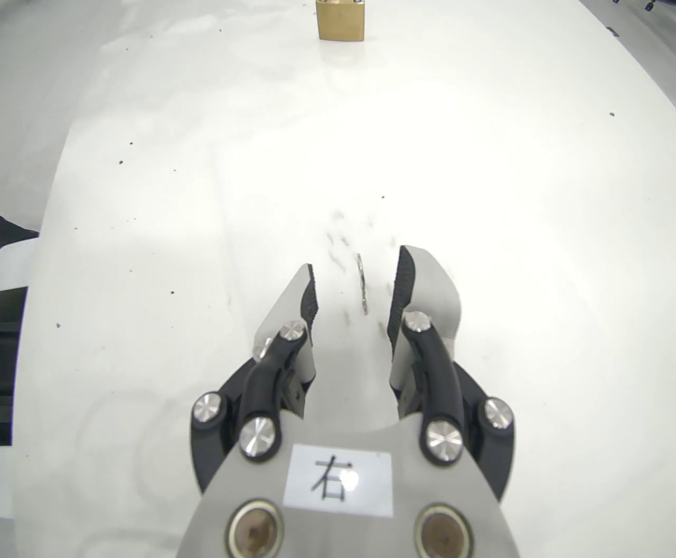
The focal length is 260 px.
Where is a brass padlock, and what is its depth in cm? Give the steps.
Position in the image: (339, 18)
Opposite edges: (317, 20), (364, 20)
Size in the image = 364 − 317 = 47 px
True size ≈ 4.4 cm
Distance = focal length × true size ÷ size in the image = 260 × 4.4 ÷ 47 = 24.3 cm
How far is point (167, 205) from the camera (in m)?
0.181
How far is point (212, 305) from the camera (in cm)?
15.4
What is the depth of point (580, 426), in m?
0.119
